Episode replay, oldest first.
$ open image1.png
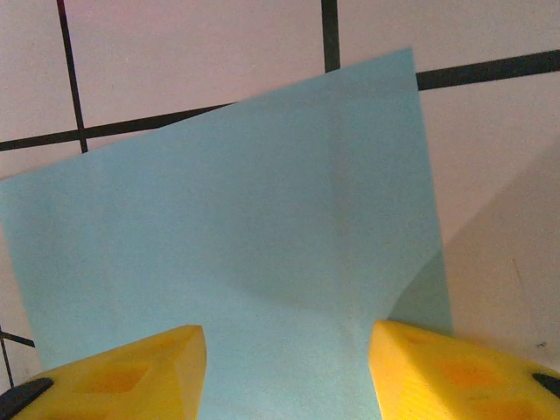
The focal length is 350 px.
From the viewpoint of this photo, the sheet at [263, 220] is 4.0 in away.
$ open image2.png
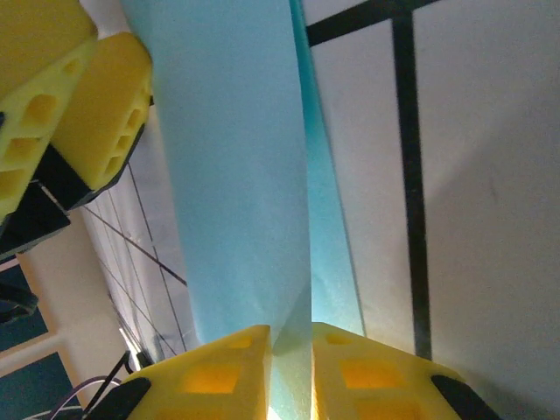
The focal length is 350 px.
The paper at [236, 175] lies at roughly 4.1 in from the camera.
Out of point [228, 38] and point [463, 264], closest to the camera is point [463, 264].
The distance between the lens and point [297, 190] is 3.3 in.
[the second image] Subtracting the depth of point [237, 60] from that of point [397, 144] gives -1.0 in.
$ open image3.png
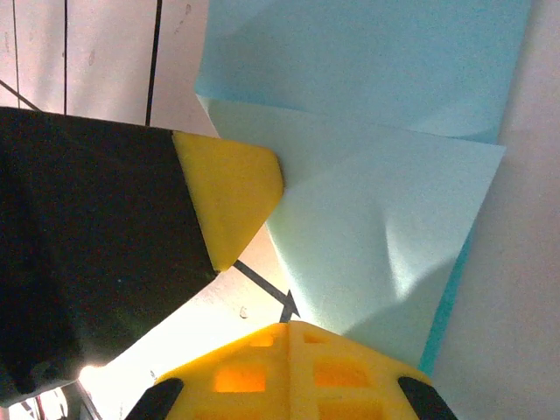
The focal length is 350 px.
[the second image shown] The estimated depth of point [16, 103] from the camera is 3.2 in.
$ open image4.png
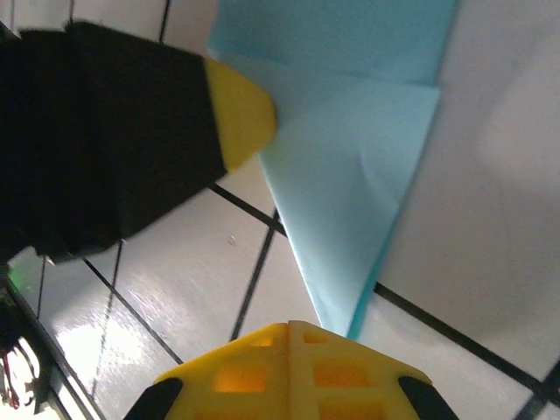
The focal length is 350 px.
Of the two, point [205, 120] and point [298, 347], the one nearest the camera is point [298, 347].
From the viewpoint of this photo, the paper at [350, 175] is 4.8 in away.
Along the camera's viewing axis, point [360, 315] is 4.8 in out.
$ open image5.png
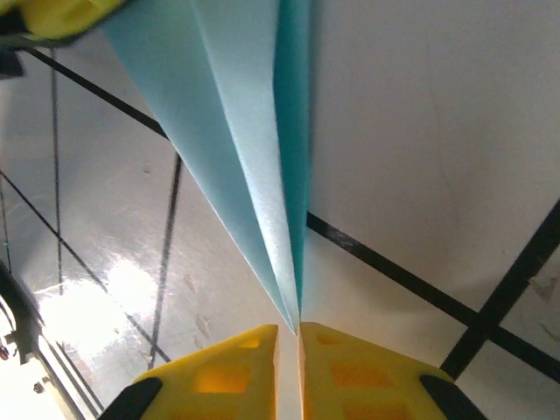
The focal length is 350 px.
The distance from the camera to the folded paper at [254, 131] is 3.6 in.
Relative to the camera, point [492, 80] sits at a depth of 2.4 in.
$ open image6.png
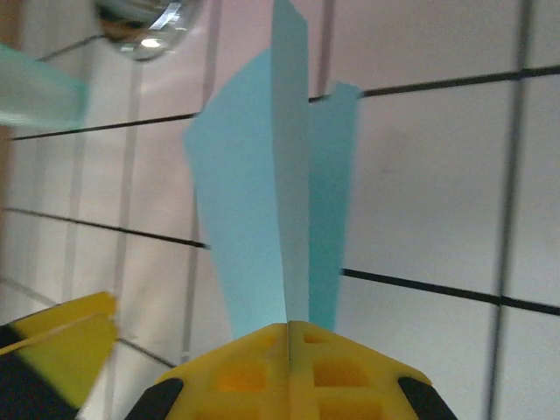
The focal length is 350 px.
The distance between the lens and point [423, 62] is 6.9 in.
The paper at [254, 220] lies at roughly 9.1 in from the camera.
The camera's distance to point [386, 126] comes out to 7.3 in.
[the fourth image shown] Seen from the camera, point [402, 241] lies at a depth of 4.4 in.
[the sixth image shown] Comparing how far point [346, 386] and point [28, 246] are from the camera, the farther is point [28, 246].
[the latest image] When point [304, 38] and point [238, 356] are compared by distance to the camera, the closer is point [238, 356].
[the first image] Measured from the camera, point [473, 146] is 2.9 in away.
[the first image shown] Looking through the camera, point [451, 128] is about 3.0 in away.
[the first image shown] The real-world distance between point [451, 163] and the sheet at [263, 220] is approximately 2.0 in.
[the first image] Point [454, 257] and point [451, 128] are 1.2 in apart.
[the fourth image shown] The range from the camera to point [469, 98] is 3.8 in.
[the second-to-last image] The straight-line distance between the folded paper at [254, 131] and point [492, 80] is 2.1 in.
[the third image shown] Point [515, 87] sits 2.7 in from the camera.
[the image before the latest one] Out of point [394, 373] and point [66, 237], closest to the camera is point [394, 373].
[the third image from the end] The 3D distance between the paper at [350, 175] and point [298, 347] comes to 2.6 in.
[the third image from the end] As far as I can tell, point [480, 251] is 3.9 in from the camera.
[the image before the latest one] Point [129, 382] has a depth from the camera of 7.4 in.
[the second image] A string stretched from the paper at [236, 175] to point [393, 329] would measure 2.4 in.
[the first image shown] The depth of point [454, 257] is 3.1 in.
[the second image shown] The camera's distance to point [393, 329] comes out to 3.1 in.
